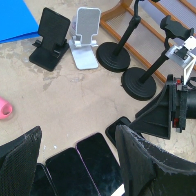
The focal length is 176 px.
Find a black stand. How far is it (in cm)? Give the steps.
Location: (52, 38)
Opposite edges: (43, 68), (60, 14)
Apparent size = √((60 − 43)² + (68 − 14)²) = 57 px
Actual size ≈ 13.7 cm
Depth = focal length × actual size / apparent size = 176 × 13.7 / 57 = 42.3 cm
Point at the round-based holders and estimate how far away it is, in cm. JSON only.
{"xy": [138, 81], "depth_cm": 51.4}
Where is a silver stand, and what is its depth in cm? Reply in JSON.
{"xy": [85, 38], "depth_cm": 47.5}
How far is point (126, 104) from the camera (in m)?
0.482
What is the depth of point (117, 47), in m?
0.514
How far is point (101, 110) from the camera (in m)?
0.449
